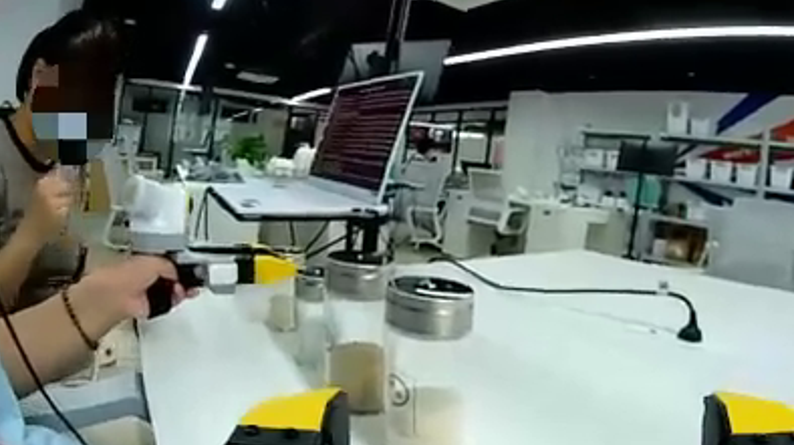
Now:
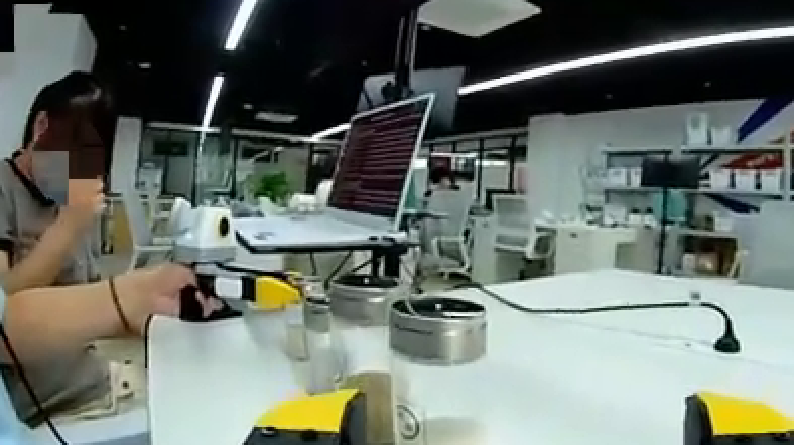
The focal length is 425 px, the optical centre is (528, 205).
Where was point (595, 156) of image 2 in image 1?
[573, 135]
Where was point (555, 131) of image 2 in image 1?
[535, 108]
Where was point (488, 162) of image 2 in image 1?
[466, 134]
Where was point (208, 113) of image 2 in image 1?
[190, 72]
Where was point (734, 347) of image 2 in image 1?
[697, 337]
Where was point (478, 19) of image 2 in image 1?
out of view
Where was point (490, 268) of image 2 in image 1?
[462, 241]
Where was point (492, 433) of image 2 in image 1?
[474, 403]
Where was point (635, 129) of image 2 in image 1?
[615, 113]
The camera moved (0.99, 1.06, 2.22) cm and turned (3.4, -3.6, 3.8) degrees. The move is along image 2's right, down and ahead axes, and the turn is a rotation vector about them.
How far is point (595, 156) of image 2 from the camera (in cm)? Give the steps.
In image 1: (573, 135)
Lens distortion: small
Without the rotation = (573, 135) rotated by (-3.4, 3.6, -3.8) degrees = (596, 156)
Parallax in x = 596 − 595 = 1 px, too small to triangulate
Depth by eye ≈ 567.2 cm
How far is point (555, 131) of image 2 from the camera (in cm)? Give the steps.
In image 1: (535, 108)
Lens distortion: small
Without the rotation = (535, 108) rotated by (-3.4, 3.6, -3.8) degrees = (556, 133)
Parallax in y = 133 − 131 = 2 px, too small to triangulate
Depth by eye ≈ 596.0 cm
